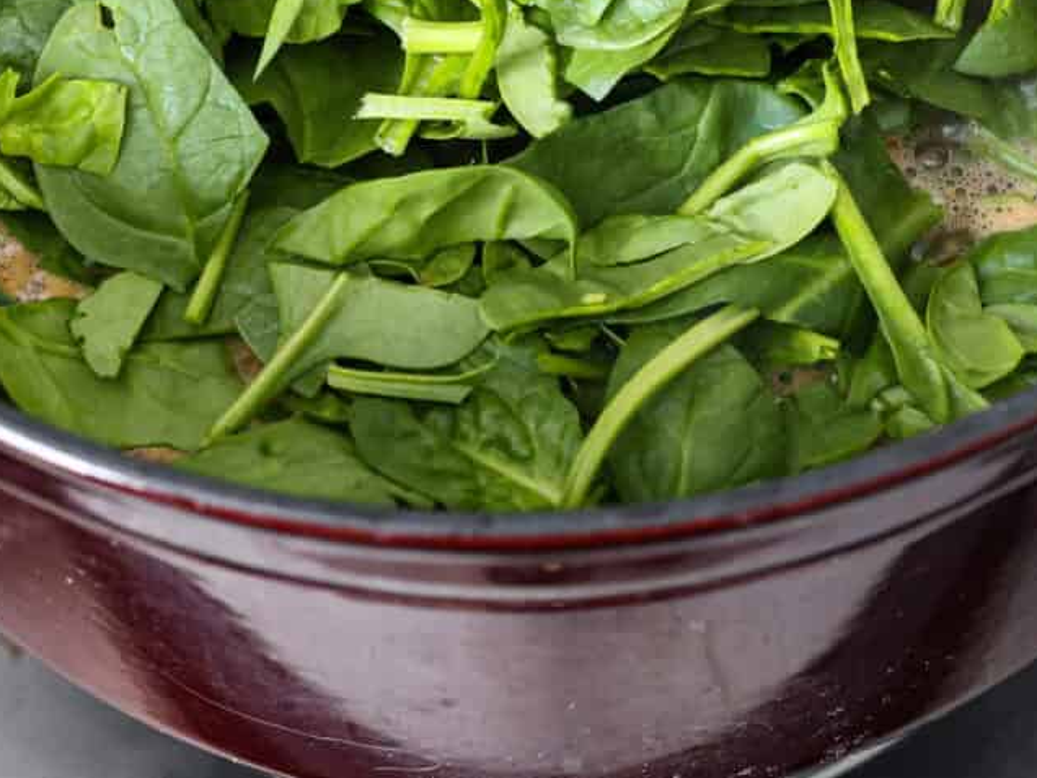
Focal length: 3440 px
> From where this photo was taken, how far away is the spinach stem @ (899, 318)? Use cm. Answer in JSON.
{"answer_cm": 43.5}
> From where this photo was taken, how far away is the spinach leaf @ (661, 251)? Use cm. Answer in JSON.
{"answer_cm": 44.1}
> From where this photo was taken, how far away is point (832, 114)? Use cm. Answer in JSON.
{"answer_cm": 44.4}
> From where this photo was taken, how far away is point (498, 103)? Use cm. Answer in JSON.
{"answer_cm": 45.0}
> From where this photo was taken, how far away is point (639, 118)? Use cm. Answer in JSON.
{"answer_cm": 44.9}
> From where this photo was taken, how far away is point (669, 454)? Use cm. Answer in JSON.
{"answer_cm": 42.2}
